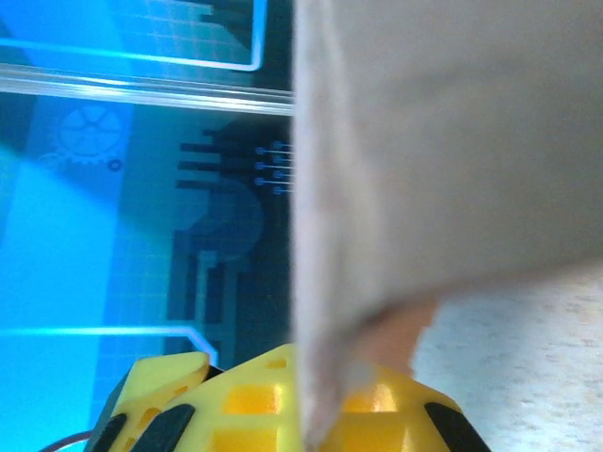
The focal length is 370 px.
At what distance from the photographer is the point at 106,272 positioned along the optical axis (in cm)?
68.5

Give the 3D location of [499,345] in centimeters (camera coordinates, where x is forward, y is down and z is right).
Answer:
(22.4, 7.1, 12.1)

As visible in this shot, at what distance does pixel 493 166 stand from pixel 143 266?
27.54 inches

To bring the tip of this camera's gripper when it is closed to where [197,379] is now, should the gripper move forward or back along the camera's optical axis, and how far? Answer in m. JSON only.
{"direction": "forward", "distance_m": 0.062}

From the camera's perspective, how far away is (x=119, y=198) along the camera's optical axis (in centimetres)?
72.9

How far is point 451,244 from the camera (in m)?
0.10

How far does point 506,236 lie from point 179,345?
2.191ft

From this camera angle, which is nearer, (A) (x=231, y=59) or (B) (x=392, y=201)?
(B) (x=392, y=201)

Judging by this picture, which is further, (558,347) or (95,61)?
(95,61)

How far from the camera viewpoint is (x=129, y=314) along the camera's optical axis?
2.198 ft

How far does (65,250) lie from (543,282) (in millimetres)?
753

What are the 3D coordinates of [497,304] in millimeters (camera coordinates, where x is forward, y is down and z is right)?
(227, 46, 121)

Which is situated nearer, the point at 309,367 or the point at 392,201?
the point at 309,367

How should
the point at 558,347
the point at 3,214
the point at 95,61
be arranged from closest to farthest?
the point at 558,347, the point at 3,214, the point at 95,61

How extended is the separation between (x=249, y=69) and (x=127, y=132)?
0.29 metres

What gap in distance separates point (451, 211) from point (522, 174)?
0.02 m

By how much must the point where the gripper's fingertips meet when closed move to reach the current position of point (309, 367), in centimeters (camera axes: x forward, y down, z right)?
(-1.6, -0.6, 0.0)

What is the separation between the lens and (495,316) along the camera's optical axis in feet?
0.75

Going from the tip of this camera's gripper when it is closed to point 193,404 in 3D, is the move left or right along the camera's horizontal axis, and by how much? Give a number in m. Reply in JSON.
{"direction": "left", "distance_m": 0.020}

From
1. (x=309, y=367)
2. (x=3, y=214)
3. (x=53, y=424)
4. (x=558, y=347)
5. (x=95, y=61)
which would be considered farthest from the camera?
(x=95, y=61)

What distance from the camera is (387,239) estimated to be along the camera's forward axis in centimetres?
10.5

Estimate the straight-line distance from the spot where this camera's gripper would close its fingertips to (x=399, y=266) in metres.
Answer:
0.04

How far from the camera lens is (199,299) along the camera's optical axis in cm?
69.7

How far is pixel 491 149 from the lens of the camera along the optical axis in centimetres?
10.5

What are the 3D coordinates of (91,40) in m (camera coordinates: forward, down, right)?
(0.683, -0.356, -0.395)

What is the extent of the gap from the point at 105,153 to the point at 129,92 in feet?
0.46

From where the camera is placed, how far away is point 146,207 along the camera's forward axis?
73.2 centimetres
